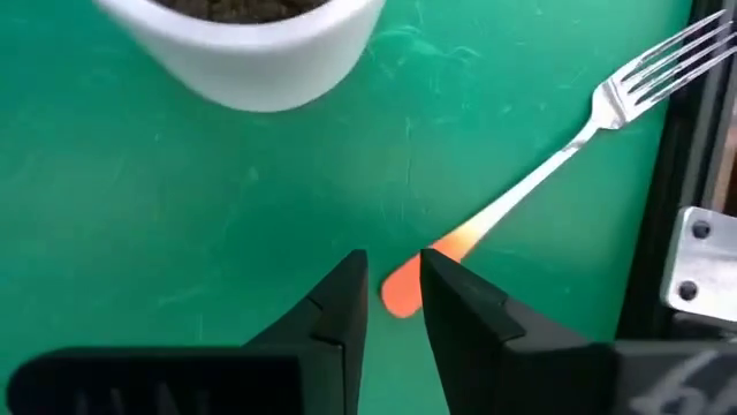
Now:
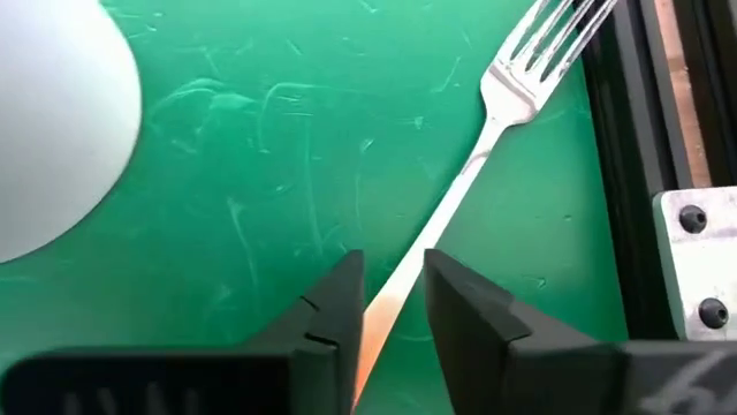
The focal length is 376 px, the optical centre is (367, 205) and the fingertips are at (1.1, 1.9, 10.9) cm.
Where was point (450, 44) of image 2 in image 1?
[585, 56]
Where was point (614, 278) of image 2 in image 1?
[629, 256]
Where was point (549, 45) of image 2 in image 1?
[652, 80]
